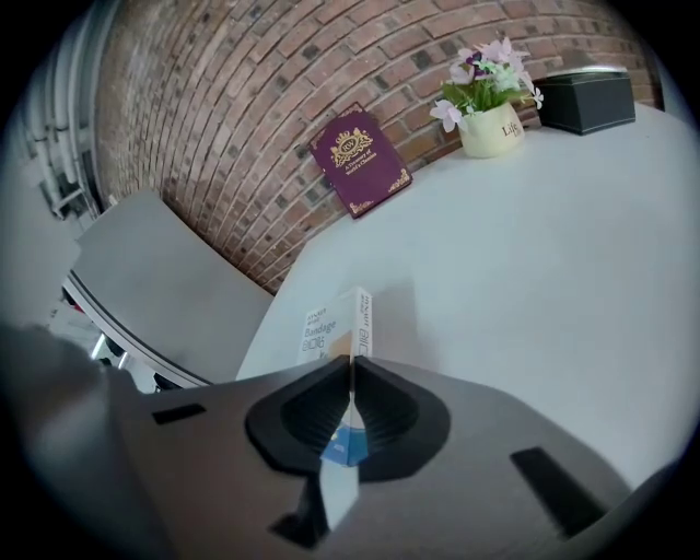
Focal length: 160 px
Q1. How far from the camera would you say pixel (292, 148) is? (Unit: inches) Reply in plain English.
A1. The range from the camera to pixel (292, 148) is 14.9 in.

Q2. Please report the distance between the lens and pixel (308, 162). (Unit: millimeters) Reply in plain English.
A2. In camera coordinates, pixel (308, 162) has a depth of 404 mm.

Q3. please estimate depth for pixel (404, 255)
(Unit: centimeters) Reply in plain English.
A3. Relative to the camera, pixel (404, 255) sits at a depth of 20.4 cm.

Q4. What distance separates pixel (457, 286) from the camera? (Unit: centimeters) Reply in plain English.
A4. Pixel (457, 286) sits 13.0 cm from the camera.

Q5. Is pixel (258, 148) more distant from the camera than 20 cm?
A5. yes

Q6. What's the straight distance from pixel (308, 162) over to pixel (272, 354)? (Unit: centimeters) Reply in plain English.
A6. The direct distance between pixel (308, 162) and pixel (272, 354) works out to 47.8 cm.

